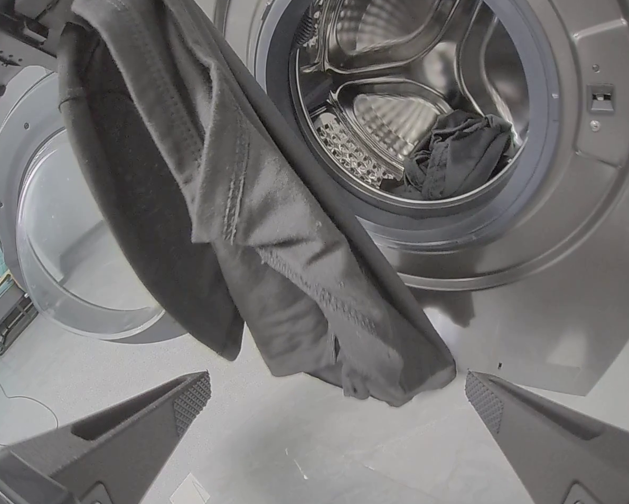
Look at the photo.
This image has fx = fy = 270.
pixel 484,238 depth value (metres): 0.257
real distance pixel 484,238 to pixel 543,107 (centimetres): 14.4
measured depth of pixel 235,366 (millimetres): 680
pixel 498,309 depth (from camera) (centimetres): 30.2
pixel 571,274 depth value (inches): 8.3
